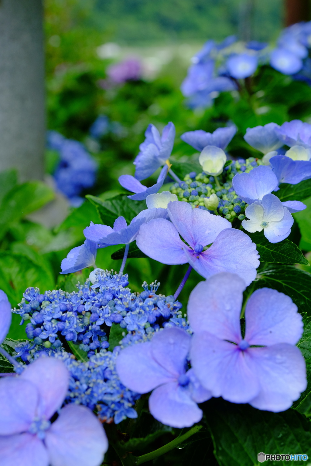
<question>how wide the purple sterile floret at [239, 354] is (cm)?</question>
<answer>5.1 centimeters.</answer>
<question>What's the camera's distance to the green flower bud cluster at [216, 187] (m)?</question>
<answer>0.285 meters.</answer>
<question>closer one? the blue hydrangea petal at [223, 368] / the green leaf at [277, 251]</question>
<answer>The blue hydrangea petal.</answer>
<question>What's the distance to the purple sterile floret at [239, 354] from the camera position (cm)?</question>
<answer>20.7 centimeters.</answer>
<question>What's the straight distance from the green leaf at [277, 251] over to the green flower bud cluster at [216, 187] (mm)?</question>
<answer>46 millimeters.</answer>
